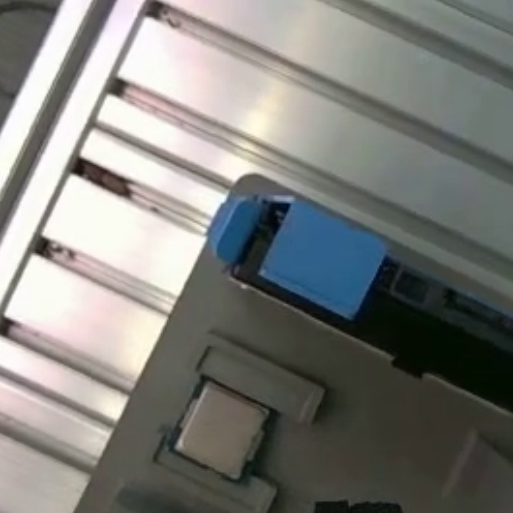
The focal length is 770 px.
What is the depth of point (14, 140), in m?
0.35
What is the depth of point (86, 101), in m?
0.35
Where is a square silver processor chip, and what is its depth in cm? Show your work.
Position in the image: (223, 426)
Edge pixels: (203, 466), (239, 395)
Span in pixels = √((239 - 203)² + (466 - 395)²) = 80 px
True span ≈ 3.3 cm
Depth = focal length · true span / span in pixels = 770 · 3.3 / 80 = 31.8 cm
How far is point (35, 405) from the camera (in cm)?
34.6
